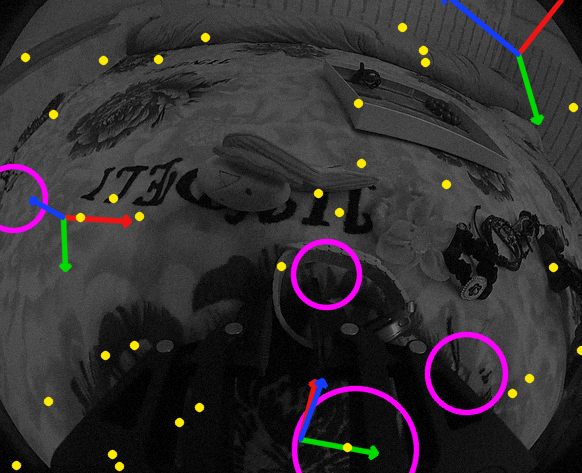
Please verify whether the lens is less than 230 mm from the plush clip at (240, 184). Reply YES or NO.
YES
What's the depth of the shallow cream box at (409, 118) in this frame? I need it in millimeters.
around 211 mm
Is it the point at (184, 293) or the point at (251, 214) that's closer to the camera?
the point at (184, 293)
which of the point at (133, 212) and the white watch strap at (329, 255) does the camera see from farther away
the point at (133, 212)
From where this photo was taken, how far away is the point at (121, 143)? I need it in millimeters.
around 197 mm
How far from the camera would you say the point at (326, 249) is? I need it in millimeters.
around 123 mm
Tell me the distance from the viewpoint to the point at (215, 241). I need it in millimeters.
around 136 mm
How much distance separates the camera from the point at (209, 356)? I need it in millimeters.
around 61 mm
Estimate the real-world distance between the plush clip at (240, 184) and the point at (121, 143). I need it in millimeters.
around 207 mm
